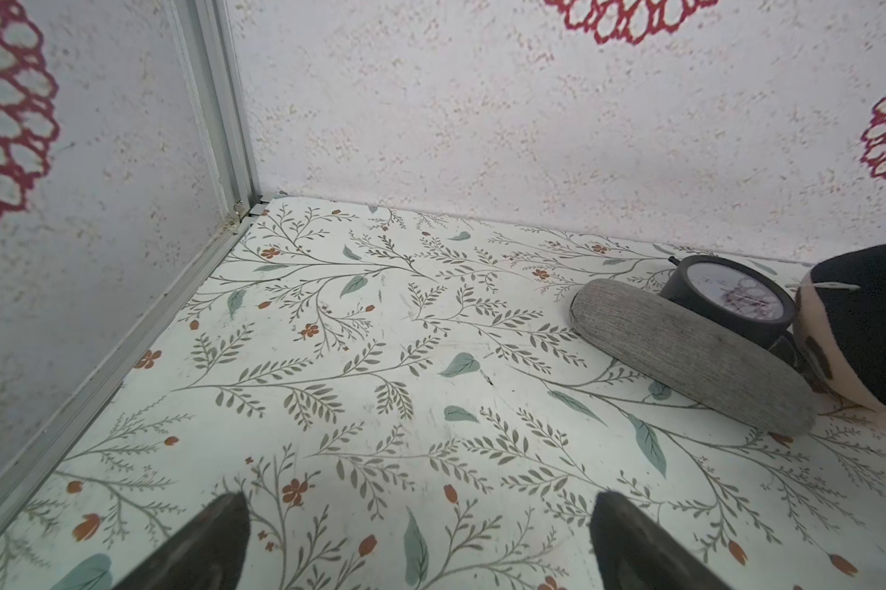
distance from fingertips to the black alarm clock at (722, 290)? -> About 33.0 cm from the black alarm clock at (722, 290).
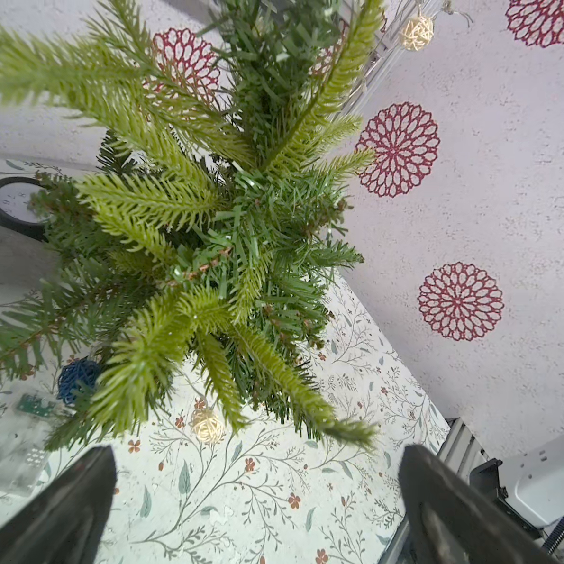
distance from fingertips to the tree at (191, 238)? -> About 9.9 cm from the tree at (191, 238).
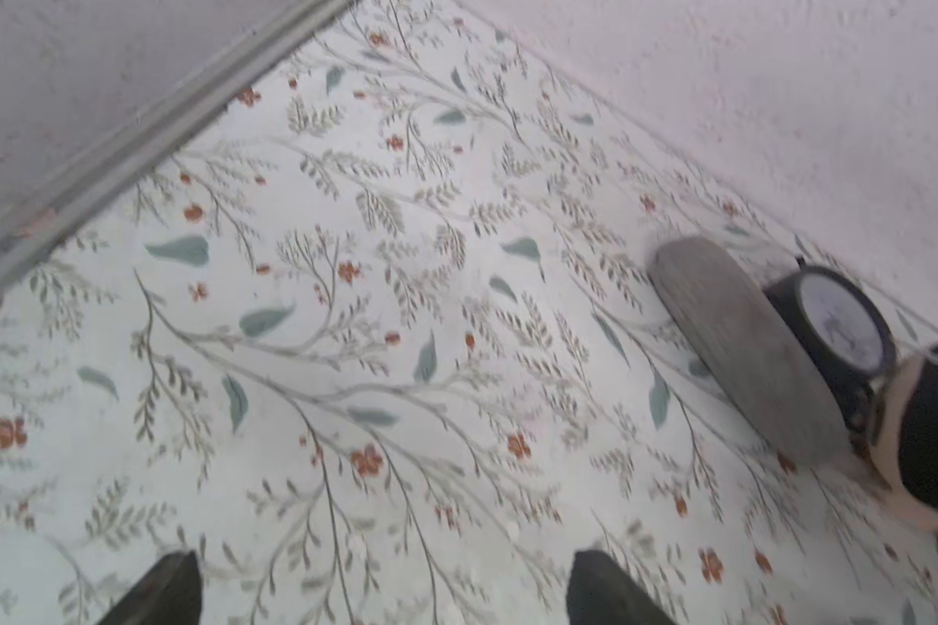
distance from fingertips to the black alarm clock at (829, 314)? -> About 41.9 cm from the black alarm clock at (829, 314).
